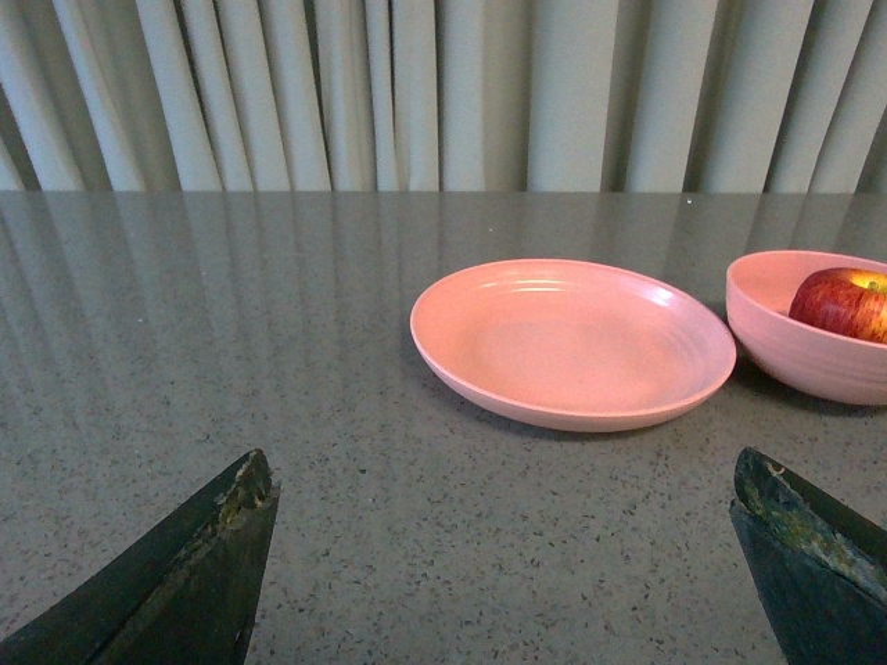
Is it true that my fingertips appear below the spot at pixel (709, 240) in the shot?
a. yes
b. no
a

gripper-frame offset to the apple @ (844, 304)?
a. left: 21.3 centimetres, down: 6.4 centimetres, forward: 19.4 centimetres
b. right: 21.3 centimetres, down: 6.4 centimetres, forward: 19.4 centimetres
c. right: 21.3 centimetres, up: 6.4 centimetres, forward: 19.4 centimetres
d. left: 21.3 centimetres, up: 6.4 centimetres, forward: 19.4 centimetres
b

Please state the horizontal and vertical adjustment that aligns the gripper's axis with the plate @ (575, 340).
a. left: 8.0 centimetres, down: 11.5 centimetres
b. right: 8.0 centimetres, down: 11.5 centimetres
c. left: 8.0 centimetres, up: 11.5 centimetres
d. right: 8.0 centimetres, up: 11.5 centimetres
b

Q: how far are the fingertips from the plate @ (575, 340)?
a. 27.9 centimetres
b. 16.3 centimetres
a

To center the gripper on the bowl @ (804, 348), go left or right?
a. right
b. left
a

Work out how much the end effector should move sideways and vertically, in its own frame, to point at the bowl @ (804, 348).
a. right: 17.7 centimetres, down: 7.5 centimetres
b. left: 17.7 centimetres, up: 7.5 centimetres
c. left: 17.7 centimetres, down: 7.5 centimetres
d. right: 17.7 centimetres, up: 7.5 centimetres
a

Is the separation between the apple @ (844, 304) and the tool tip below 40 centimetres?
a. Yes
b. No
a

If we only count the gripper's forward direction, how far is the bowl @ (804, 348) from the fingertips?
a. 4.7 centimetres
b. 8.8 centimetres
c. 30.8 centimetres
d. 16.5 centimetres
d

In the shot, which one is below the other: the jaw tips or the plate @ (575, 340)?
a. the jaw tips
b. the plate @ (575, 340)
a

